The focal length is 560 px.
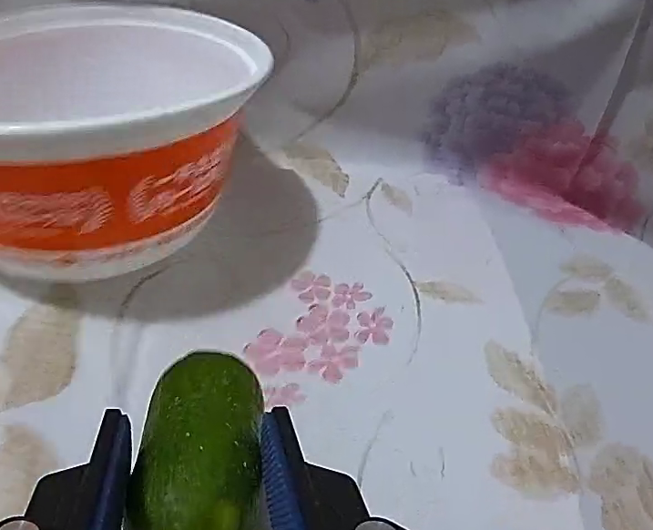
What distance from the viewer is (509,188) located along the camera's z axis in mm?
292

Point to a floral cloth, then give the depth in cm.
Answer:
[505, 304], 22.3 cm

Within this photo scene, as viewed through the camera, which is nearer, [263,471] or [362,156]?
[263,471]

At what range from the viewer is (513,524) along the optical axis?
0.491ft

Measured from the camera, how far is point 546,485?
16.0 centimetres

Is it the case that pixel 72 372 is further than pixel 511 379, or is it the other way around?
pixel 511 379

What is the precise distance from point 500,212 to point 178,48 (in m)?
0.171

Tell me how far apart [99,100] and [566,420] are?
235mm

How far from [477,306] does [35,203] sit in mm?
167

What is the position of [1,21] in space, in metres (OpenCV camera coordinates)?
(-0.144, -0.118, 0.212)

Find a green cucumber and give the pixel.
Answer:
(198, 478)

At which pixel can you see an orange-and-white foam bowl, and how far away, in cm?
(78, 159), 14.3 cm

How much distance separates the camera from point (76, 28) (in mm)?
228

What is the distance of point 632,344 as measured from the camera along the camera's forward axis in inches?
8.19

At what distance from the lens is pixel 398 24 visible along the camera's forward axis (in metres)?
0.247

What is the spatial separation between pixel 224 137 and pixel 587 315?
0.535 ft

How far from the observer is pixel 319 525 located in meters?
0.084

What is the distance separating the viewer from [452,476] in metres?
0.161

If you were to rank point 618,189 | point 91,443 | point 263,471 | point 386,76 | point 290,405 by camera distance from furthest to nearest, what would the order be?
point 618,189 > point 386,76 > point 290,405 > point 91,443 > point 263,471

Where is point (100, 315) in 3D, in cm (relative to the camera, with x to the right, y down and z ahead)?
(-8.0, 1.8, 18.7)
